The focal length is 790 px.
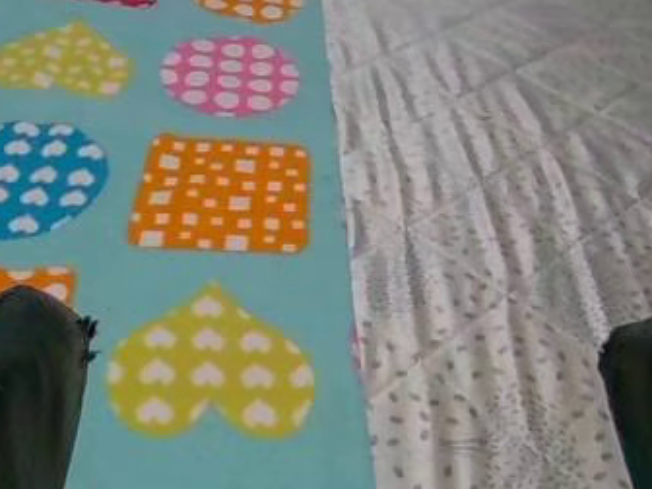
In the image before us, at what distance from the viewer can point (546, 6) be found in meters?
0.944

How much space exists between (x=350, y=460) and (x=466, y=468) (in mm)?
71

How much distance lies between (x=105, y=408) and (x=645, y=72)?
2.219 ft

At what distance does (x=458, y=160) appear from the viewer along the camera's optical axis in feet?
2.283

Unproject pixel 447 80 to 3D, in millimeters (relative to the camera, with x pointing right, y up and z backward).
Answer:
(116, 158, -790)

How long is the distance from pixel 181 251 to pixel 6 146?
0.180 m

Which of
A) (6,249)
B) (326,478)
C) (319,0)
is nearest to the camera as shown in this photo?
(326,478)

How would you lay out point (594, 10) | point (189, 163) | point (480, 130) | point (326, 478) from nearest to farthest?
point (326, 478), point (189, 163), point (480, 130), point (594, 10)

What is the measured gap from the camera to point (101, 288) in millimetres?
525

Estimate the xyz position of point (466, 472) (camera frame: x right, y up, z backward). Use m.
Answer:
(0.082, -0.135, -0.464)

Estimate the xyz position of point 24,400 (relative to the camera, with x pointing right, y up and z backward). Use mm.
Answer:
(-29, -15, -75)

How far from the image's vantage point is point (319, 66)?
0.774 meters

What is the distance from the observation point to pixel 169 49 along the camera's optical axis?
2.480 ft

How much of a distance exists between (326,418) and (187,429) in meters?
0.084

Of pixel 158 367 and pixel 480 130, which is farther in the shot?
pixel 480 130

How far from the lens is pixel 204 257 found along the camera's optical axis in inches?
22.03

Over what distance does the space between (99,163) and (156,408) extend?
0.791 ft

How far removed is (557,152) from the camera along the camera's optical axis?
726 millimetres

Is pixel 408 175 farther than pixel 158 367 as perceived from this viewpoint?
Yes

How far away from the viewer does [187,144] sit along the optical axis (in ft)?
2.157

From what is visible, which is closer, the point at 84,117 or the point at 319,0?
the point at 84,117

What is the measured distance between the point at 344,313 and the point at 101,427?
18.0 cm

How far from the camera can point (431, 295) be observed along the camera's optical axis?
567mm
